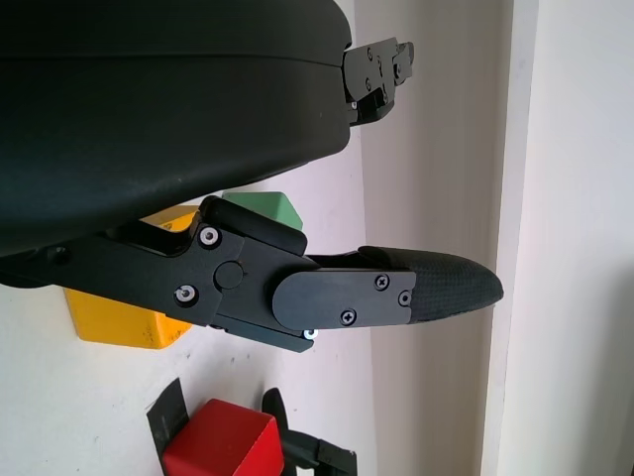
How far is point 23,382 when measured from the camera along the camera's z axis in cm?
13.7

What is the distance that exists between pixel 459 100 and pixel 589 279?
296 mm

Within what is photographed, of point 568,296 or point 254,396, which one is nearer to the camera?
point 254,396

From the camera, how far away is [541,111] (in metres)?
0.469

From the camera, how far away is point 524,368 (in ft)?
1.913

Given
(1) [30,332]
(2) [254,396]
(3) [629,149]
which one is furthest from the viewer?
(3) [629,149]

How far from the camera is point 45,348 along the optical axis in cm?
14.4

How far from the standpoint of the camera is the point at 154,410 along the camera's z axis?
0.197 m

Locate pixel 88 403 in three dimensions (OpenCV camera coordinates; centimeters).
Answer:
(-9.6, 7.1, 16.2)

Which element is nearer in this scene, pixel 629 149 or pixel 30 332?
pixel 30 332

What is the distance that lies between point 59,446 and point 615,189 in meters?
0.586

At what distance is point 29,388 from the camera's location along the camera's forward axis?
139 millimetres

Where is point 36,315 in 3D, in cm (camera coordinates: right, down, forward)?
(-10.3, 3.0, 14.1)

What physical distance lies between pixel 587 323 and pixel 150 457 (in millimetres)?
575

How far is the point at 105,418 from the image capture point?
17.0 centimetres

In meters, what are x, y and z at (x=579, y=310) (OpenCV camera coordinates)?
(0.365, 0.106, 0.534)

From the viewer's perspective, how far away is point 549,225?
0.508 m

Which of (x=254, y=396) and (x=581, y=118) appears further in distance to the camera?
(x=581, y=118)

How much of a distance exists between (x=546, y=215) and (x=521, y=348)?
20.7 centimetres

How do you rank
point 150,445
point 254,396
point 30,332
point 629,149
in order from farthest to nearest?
point 629,149 > point 254,396 > point 150,445 > point 30,332

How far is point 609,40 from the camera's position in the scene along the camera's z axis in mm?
430

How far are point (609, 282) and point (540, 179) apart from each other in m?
0.169

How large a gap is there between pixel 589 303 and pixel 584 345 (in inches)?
2.62
